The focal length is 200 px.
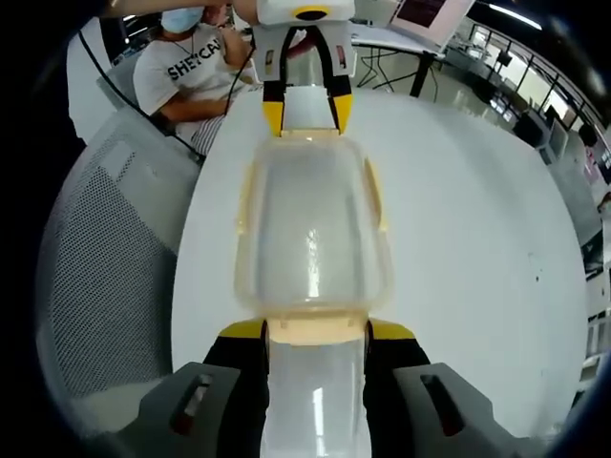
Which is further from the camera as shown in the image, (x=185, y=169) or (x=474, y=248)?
(x=185, y=169)

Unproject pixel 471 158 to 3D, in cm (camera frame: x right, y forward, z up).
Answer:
(33.6, 31.1, 15.5)

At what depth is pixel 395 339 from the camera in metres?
0.082

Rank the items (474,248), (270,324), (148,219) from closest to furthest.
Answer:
(270,324), (148,219), (474,248)

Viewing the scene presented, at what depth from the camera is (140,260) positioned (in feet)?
0.604

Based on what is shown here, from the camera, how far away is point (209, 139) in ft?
1.735

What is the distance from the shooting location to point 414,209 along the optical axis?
24.8 cm

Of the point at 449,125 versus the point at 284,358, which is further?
the point at 449,125

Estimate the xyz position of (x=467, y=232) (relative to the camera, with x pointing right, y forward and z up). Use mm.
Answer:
(228, 235, -1)

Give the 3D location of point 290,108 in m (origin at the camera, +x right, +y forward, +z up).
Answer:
(-0.044, 0.348, 0.247)

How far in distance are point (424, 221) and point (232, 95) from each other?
0.717m

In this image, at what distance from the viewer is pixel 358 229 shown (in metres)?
0.203

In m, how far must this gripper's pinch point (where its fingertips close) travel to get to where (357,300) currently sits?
0.071

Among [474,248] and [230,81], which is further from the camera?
[230,81]

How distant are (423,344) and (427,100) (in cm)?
59.0

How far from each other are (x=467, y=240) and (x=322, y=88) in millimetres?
443

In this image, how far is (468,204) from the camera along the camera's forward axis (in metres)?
0.257

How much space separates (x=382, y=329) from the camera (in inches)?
3.62

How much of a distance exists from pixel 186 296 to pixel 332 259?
175 millimetres

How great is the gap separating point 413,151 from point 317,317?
0.320m

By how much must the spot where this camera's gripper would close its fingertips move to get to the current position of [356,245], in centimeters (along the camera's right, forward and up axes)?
(3.3, 7.2, 4.1)

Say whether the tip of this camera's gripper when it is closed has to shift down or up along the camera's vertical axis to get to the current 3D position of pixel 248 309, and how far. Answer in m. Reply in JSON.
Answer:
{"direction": "down", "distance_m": 0.026}

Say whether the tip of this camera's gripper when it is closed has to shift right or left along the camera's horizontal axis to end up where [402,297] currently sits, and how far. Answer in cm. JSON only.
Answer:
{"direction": "right", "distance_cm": 8.7}

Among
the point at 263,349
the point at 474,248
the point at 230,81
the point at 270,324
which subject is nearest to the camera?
the point at 263,349

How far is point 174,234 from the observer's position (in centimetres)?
23.6

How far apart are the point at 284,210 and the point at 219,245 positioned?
0.307ft

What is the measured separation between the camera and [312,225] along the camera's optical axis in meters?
0.201
